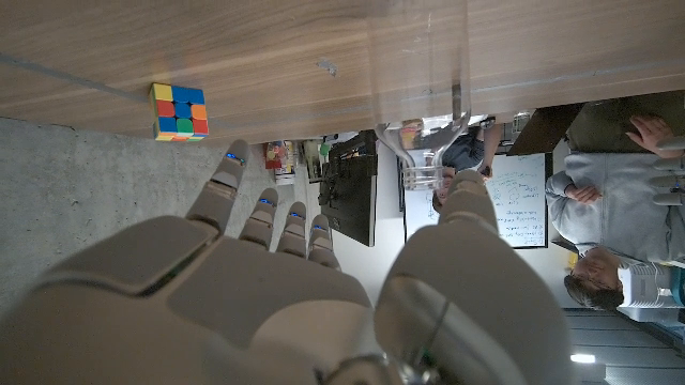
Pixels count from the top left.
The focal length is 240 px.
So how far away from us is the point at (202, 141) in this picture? 27.0 in
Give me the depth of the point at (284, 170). 49.0 in
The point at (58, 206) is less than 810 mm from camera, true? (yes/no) Yes
